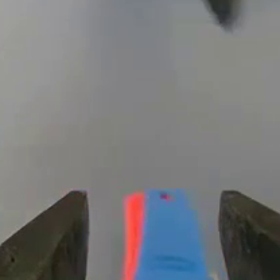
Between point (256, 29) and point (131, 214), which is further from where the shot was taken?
Farther: point (256, 29)

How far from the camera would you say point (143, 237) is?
The camera is 9.8 in from point (143, 237).

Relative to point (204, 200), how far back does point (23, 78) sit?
My estimate is 3.1 in.

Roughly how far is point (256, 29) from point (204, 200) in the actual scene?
Somewhere around 10.3 in.

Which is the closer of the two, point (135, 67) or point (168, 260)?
Going with point (168, 260).

